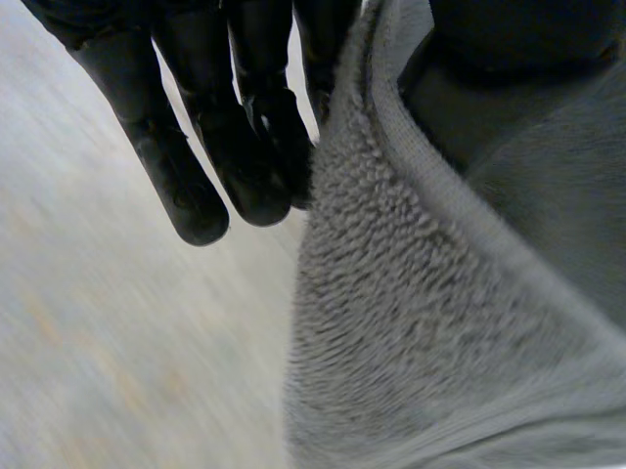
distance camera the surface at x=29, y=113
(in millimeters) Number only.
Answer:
616
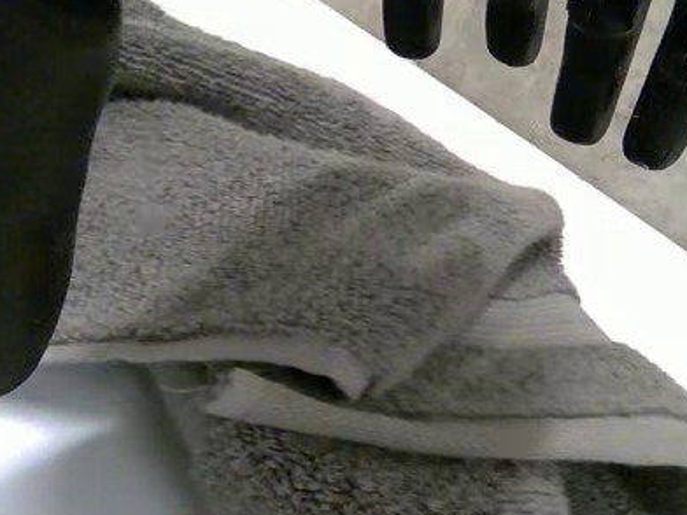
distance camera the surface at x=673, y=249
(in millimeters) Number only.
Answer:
580
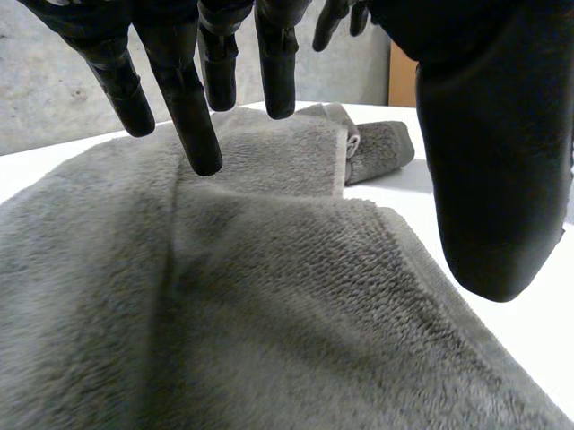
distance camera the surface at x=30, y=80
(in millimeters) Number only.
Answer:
555
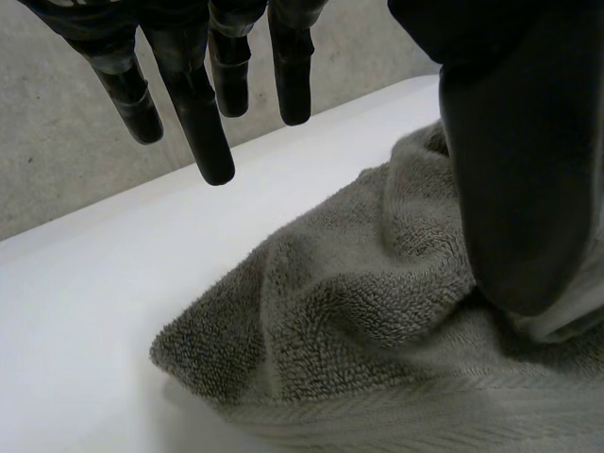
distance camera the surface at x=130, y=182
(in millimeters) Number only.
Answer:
667
